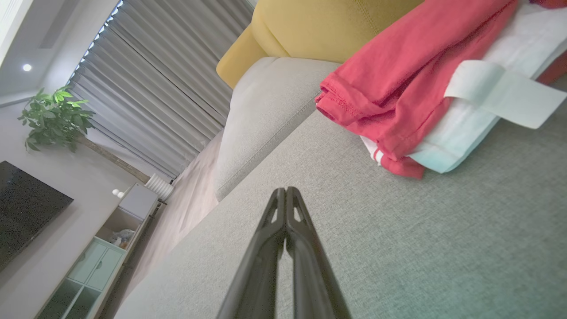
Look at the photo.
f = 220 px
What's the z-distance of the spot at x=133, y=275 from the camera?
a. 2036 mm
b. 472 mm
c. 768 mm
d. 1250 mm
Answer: a. 2036 mm
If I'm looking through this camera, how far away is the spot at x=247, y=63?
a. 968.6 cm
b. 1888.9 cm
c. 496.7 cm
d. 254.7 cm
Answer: d. 254.7 cm
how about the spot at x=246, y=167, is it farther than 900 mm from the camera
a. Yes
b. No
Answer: b. No
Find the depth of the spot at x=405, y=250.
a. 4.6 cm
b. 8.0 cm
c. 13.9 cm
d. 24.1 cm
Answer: c. 13.9 cm
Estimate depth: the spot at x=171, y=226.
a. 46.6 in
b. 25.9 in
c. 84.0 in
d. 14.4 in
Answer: c. 84.0 in
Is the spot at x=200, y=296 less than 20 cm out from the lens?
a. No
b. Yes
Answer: a. No
